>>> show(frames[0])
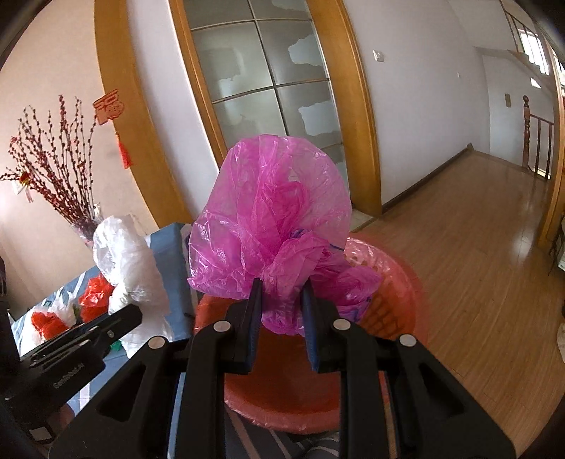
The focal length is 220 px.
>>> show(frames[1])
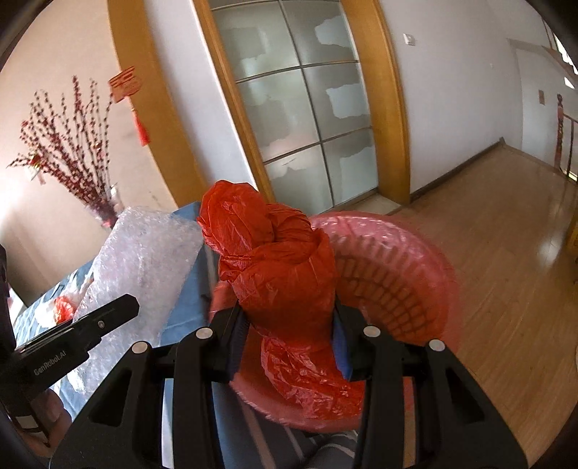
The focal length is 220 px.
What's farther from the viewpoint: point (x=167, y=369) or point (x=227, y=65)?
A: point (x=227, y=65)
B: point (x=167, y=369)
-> A: point (x=227, y=65)
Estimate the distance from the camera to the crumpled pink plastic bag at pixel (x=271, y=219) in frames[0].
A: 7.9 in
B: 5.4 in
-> B: 5.4 in
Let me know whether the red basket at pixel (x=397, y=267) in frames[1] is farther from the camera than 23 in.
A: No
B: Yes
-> A: No
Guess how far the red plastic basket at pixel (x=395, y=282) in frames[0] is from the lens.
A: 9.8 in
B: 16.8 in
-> A: 9.8 in
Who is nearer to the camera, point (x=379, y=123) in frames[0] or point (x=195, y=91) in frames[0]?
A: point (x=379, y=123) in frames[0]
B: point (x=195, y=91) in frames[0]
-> B: point (x=195, y=91) in frames[0]
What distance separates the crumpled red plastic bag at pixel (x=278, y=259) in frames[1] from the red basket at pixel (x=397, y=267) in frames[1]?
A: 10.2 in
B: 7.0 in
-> A: 10.2 in
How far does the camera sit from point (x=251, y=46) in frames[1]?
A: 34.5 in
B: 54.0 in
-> A: 34.5 in
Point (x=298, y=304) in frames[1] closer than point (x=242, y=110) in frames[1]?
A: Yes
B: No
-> A: Yes
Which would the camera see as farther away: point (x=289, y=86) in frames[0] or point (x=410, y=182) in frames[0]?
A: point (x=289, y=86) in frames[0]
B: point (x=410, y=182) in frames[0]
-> B: point (x=410, y=182) in frames[0]
